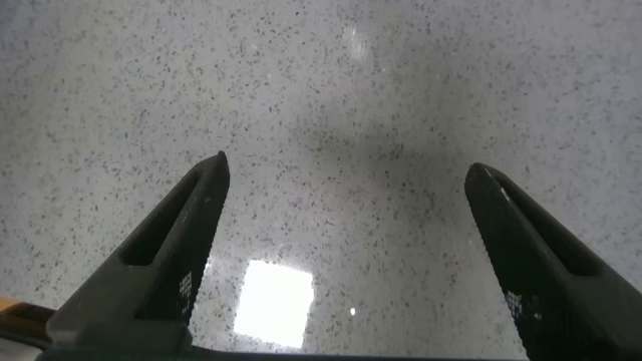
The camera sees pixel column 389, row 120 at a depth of 25.9cm.
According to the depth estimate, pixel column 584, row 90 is 25.4cm from the camera.
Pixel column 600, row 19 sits 25.5cm from the camera.
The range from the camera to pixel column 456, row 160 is 25.6cm.
